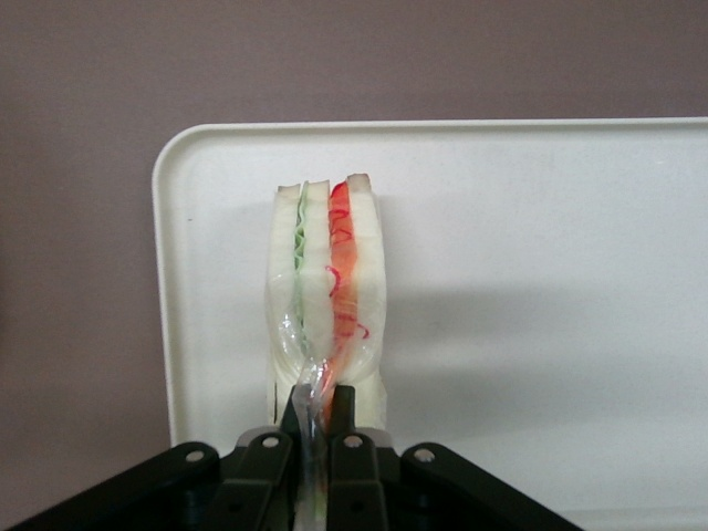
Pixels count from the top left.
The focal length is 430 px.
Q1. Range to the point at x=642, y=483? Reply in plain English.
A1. Maybe 27.9 cm.

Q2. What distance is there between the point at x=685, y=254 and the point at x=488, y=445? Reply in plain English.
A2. They're about 17.0 cm apart.

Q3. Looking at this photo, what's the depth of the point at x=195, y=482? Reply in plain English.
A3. 10.3 cm or so.

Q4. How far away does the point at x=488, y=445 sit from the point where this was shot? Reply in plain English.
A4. About 27.2 cm.

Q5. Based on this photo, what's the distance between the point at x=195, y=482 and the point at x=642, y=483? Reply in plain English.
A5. Straight line: 29.9 cm.

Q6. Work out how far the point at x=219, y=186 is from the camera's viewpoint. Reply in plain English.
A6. It's 25.1 cm away.

